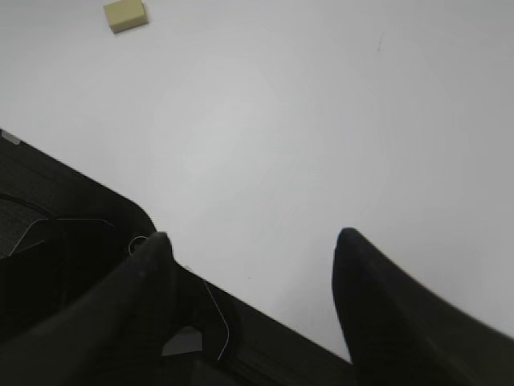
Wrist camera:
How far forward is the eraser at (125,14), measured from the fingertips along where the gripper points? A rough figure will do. 0.26 meters.
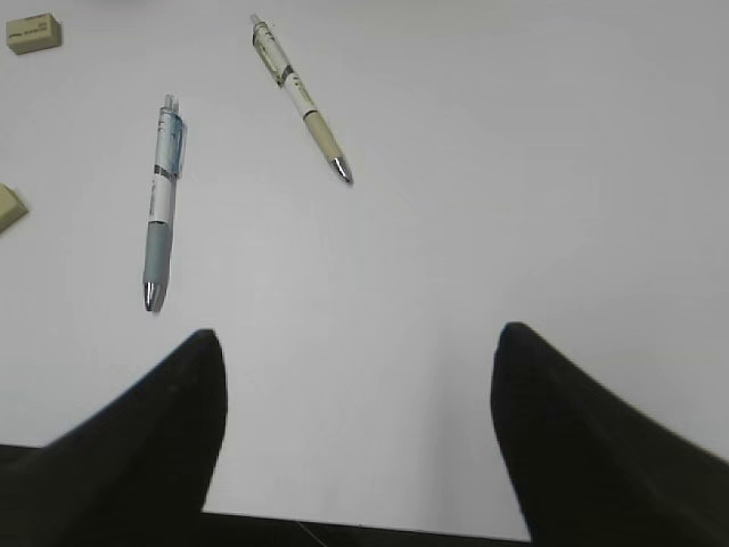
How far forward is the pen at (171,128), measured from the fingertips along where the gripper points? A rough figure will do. 0.27 meters.
